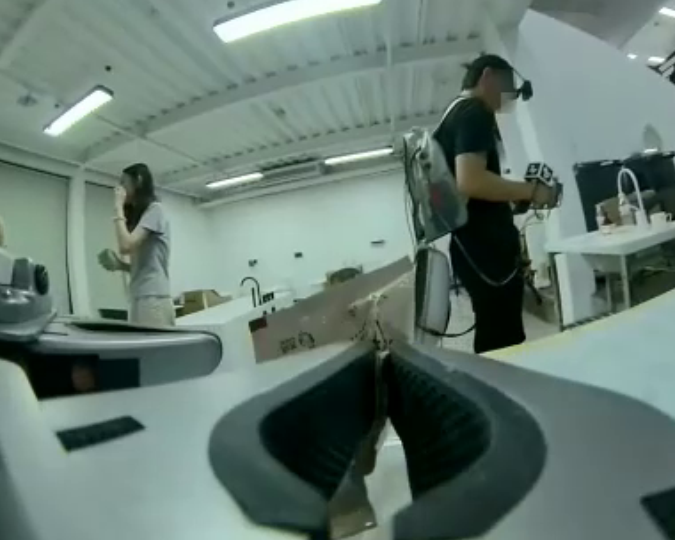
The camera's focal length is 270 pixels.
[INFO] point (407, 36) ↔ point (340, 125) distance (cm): 192
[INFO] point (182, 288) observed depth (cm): 504
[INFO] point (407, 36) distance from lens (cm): 183
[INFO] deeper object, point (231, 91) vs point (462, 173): point (231, 91)
